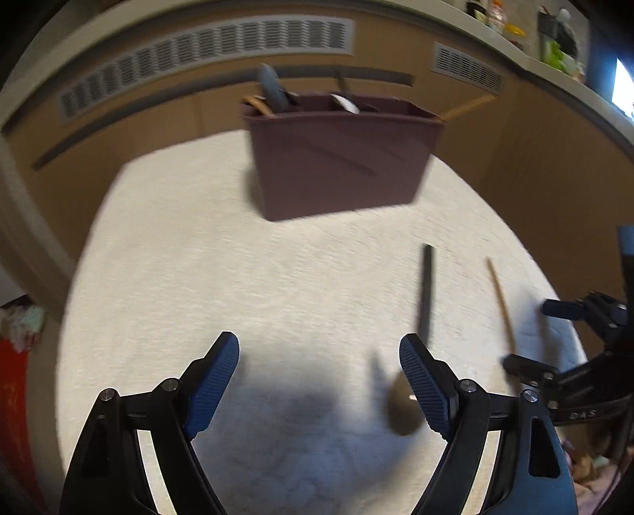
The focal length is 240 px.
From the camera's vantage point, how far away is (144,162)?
12.86 inches

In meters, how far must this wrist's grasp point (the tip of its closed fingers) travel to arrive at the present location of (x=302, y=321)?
0.040

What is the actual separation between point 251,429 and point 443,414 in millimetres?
112

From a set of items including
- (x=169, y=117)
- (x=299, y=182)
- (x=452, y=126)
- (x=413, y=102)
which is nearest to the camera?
(x=299, y=182)

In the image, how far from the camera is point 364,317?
0.565 ft

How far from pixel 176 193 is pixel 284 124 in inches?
7.35

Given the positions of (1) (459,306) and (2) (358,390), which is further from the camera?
(1) (459,306)

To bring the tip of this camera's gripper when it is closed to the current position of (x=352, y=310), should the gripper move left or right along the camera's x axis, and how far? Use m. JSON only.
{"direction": "right", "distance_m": 0.026}

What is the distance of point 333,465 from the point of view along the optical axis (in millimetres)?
109

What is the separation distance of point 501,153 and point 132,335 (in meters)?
0.966

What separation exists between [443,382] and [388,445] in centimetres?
8.1

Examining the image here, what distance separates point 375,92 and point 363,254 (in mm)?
405

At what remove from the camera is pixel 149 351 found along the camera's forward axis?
144 millimetres

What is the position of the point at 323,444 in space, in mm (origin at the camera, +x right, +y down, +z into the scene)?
(3, 105, 118)

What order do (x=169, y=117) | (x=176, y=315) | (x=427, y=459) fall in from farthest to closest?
1. (x=169, y=117)
2. (x=176, y=315)
3. (x=427, y=459)

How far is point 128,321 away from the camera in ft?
0.510

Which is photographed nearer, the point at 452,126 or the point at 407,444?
the point at 407,444

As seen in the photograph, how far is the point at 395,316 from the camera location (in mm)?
174

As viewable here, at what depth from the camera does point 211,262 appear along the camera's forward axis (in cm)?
19.7

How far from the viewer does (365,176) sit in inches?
8.34

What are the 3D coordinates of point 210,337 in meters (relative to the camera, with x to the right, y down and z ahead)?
(-0.076, 0.049, 0.157)

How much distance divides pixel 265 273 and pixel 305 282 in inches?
1.31

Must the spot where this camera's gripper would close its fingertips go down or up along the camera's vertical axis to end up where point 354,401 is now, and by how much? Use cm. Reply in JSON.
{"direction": "down", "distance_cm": 4.9}

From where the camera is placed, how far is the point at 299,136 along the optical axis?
16.5 centimetres

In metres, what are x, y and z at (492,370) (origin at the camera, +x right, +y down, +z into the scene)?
(0.137, 0.081, 0.142)

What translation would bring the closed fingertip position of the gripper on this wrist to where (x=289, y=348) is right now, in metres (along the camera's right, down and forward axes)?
(-0.019, 0.019, 0.026)

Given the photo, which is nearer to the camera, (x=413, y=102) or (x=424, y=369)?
(x=424, y=369)
